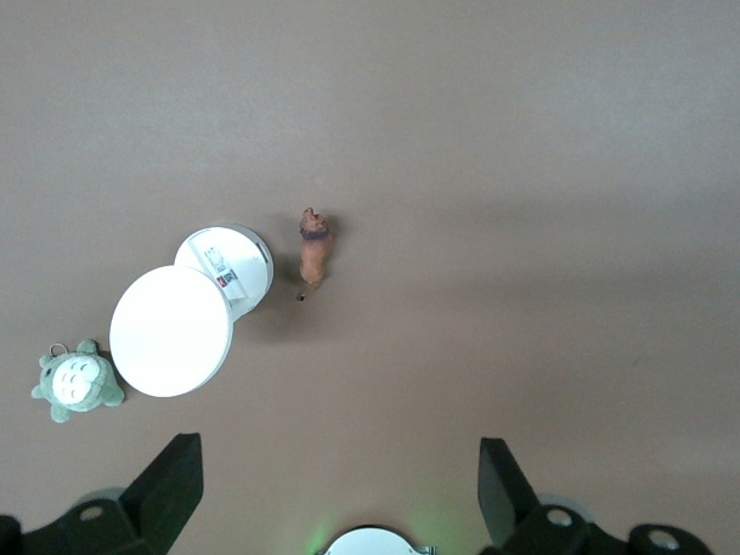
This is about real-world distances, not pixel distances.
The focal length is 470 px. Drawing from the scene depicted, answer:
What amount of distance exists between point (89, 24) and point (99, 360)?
0.413 m

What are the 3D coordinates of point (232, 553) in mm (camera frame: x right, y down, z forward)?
(-218, 437, 733)

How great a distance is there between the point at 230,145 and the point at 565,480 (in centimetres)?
66.9

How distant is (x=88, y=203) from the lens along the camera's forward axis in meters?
0.600

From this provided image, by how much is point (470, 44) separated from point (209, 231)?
15.04 inches

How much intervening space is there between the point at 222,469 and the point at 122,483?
0.521 ft

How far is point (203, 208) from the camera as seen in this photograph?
601 millimetres

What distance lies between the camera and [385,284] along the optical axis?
624 mm

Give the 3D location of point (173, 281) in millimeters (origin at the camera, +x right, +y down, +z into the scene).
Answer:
(-175, 3, 417)

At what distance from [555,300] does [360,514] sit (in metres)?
0.433

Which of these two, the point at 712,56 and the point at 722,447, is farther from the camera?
the point at 722,447

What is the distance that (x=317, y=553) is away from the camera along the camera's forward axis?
28.77 inches

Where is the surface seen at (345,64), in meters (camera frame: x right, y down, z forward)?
(-0.029, -0.251, 0.558)

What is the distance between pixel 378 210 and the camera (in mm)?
600

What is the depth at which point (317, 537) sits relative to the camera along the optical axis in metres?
0.724

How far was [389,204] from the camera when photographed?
598 mm

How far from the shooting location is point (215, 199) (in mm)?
598

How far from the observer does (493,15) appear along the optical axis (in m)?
0.544

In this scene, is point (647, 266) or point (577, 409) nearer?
point (647, 266)

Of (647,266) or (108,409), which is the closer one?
(647,266)

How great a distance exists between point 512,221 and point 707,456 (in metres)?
0.469
